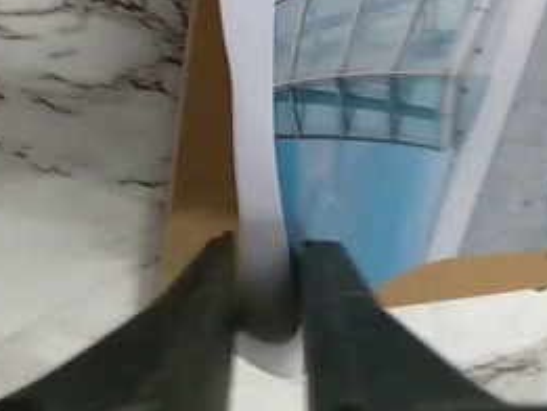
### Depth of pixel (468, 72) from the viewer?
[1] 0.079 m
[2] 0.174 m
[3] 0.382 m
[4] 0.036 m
2

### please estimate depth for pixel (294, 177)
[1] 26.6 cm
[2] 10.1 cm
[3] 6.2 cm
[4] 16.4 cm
4

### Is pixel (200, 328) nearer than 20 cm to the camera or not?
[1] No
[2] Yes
2

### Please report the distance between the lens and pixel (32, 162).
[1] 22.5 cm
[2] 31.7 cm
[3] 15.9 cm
3

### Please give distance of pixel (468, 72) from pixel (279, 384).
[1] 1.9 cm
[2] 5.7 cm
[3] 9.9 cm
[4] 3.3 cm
3

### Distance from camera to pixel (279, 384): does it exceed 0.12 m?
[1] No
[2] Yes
2

